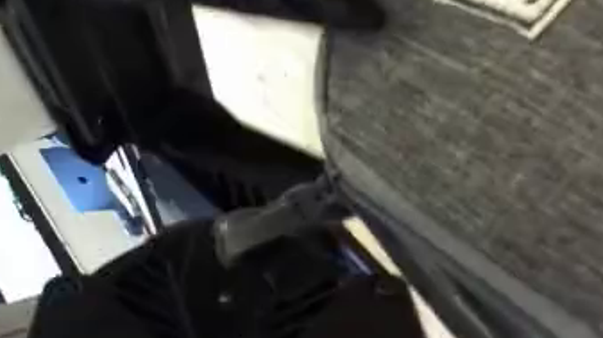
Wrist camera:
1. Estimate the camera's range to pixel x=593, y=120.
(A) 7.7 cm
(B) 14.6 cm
(B) 14.6 cm
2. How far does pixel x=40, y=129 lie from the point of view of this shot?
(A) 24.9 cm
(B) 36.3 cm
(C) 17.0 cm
(A) 24.9 cm
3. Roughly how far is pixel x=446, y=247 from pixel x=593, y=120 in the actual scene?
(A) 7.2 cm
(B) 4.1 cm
(B) 4.1 cm
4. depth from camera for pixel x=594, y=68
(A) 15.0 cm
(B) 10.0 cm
(A) 15.0 cm
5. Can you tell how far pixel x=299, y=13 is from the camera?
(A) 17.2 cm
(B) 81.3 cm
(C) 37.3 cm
(A) 17.2 cm
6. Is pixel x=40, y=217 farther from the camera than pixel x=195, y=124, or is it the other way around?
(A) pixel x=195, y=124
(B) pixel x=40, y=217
(B) pixel x=40, y=217
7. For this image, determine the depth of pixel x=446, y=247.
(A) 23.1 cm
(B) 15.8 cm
(B) 15.8 cm
